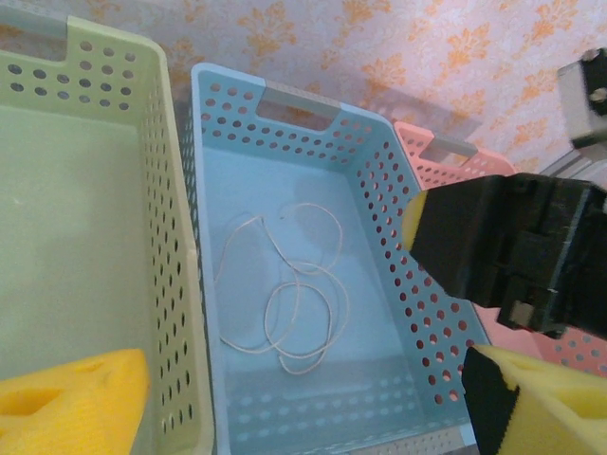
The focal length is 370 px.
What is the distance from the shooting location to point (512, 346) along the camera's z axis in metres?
0.409

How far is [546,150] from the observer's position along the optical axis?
603mm

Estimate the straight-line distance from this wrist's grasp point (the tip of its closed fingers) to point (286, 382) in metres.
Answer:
0.194

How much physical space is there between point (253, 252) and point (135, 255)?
0.095 m

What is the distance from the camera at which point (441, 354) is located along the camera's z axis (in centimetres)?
30.7

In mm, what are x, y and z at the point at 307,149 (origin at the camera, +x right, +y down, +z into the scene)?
(9, -83, 393)

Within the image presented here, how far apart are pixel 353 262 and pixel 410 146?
0.507 ft

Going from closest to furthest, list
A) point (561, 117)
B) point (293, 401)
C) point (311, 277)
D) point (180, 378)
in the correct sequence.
point (180, 378)
point (293, 401)
point (311, 277)
point (561, 117)

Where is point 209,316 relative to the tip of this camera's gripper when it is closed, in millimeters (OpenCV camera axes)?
(-46, 9, 92)

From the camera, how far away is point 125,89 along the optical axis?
0.303 meters

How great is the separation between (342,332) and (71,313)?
0.202m

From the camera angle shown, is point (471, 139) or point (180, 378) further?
point (471, 139)

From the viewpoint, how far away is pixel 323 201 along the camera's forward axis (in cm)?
39.7

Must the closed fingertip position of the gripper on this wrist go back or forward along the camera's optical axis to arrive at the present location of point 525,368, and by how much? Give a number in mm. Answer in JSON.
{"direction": "back", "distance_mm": 18}

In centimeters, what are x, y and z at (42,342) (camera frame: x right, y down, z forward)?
(-15.0, 6.7, 21.6)

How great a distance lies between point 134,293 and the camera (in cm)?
25.4

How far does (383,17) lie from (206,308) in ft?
1.084

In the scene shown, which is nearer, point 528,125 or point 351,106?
point 351,106

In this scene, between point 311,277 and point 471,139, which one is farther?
point 471,139

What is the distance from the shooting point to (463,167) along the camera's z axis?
47.7cm

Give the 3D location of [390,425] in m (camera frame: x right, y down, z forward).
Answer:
(0.071, 0.154, 0.289)

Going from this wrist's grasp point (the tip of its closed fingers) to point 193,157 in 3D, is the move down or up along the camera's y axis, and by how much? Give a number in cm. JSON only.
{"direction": "up", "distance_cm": 8.1}

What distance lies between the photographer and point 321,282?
33.5cm

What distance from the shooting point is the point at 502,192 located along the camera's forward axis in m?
0.167

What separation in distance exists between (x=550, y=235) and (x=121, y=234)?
26.1 cm

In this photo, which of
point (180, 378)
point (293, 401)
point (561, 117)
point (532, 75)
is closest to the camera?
point (180, 378)

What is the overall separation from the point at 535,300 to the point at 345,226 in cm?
25.2
